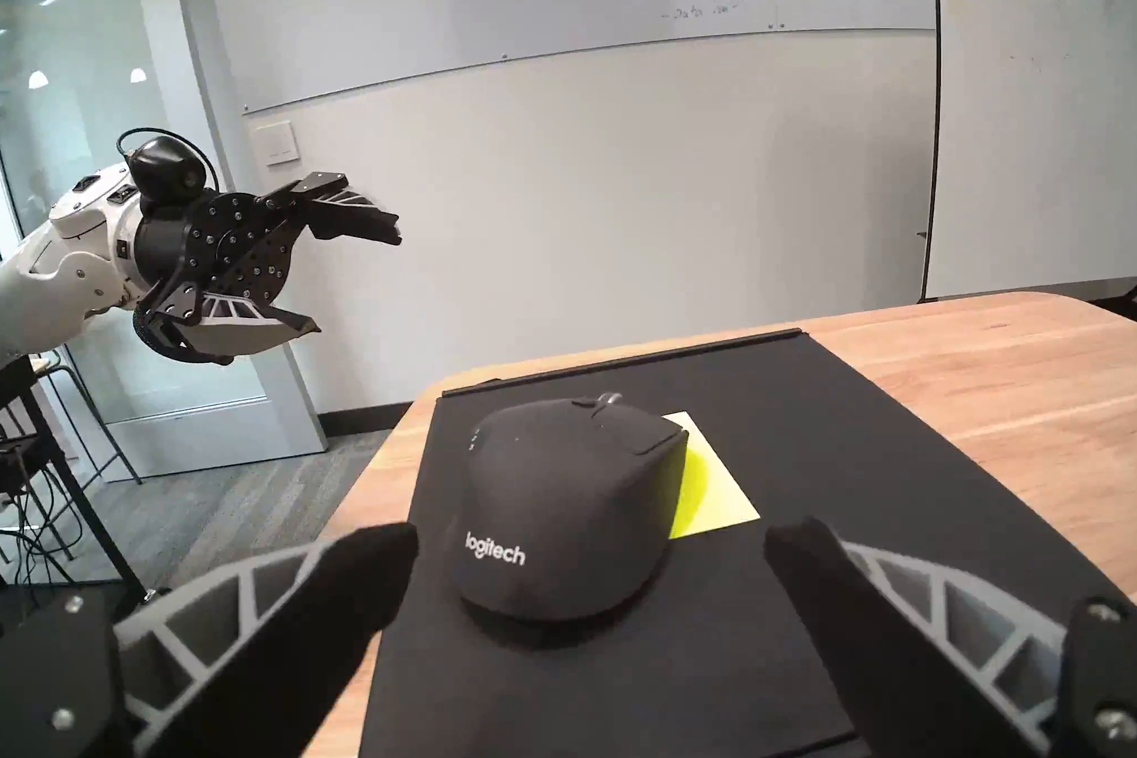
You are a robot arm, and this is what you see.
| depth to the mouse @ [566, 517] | 5.7 in |
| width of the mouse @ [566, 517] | 2.6 in |
